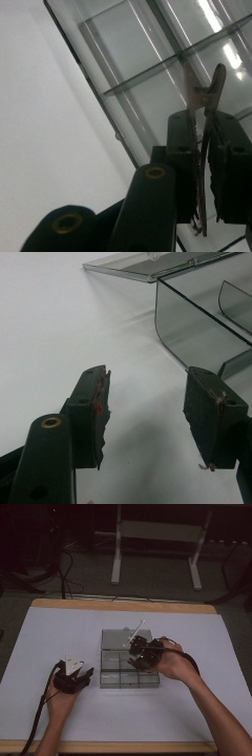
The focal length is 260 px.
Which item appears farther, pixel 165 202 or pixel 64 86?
pixel 64 86

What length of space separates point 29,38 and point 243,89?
16.6 centimetres

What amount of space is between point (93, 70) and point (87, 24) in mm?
35

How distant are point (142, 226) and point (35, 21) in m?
0.19

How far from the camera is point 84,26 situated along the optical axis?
200mm

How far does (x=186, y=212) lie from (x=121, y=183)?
127 millimetres

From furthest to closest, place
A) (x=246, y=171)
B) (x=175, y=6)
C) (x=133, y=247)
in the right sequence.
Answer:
(x=175, y=6), (x=246, y=171), (x=133, y=247)

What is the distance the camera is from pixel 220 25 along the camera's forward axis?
18.9 cm

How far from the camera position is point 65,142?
20.5 centimetres

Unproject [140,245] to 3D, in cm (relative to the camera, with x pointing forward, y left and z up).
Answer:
(5.0, -0.3, -2.3)

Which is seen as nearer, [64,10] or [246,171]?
[246,171]

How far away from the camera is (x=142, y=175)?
0.07m

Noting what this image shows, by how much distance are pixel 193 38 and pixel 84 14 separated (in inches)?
3.27

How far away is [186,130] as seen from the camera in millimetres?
88

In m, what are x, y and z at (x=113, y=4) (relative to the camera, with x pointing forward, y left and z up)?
(0.196, 0.009, 0.091)

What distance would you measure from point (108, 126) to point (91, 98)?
0.081ft

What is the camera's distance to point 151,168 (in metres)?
0.07

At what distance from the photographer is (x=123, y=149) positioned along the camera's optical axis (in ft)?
0.66

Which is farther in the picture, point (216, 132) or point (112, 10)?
point (112, 10)

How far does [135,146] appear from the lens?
19.9 cm

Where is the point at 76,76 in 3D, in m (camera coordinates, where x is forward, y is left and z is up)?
(0.203, 0.036, 0.037)

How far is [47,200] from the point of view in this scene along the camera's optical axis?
208mm

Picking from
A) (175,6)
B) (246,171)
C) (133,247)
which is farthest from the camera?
(175,6)
